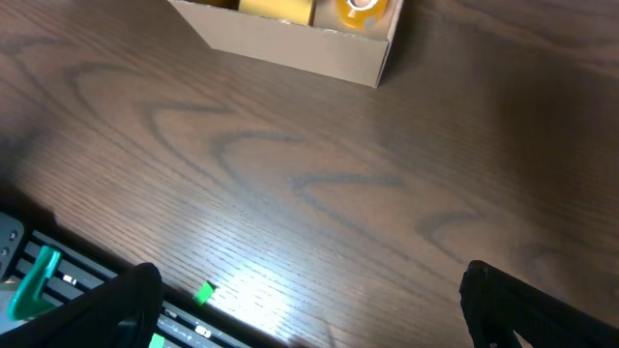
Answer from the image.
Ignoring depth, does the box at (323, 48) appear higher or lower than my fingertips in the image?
higher

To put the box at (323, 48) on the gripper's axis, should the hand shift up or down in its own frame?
up

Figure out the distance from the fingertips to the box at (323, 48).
8.9 inches

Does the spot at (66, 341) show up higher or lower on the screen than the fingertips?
lower

